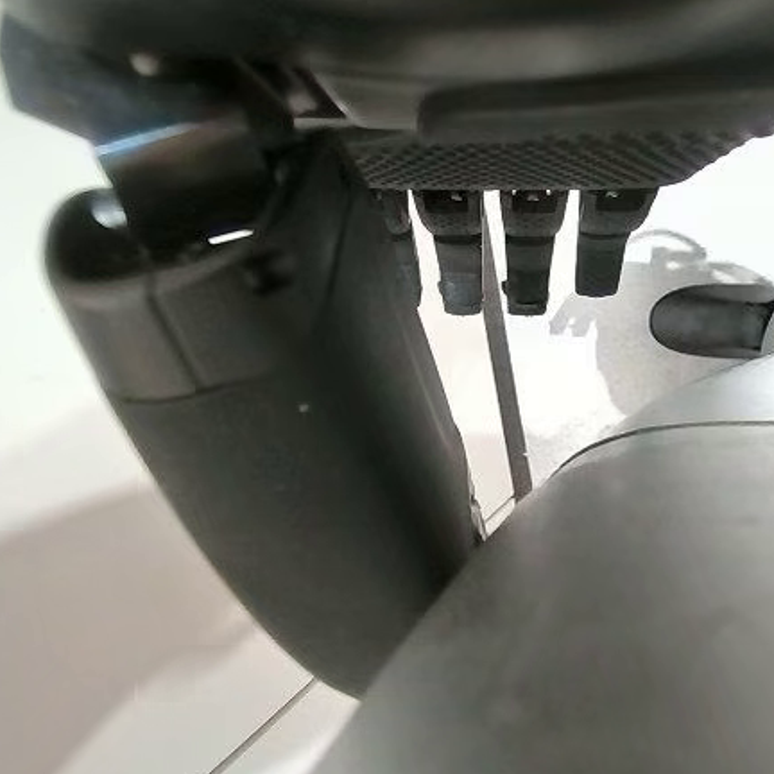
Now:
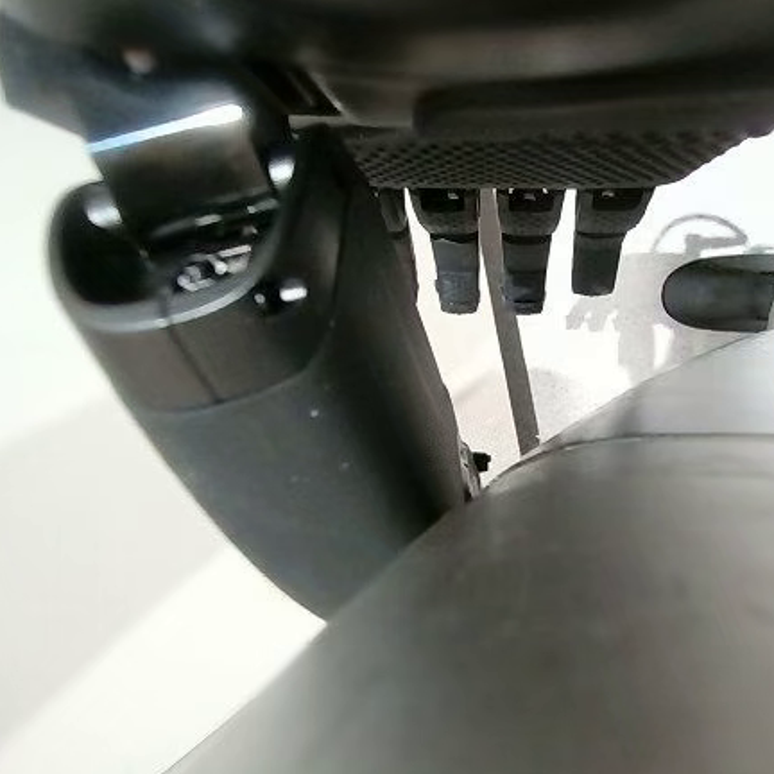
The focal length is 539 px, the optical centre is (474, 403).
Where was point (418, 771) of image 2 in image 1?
out of view
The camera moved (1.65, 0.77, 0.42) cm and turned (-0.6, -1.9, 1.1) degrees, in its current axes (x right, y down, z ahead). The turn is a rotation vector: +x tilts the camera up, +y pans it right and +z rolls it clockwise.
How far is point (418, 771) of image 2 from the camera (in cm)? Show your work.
Same point in image 1: out of view, so can't triangulate
Depth by eye: about 5.1 cm
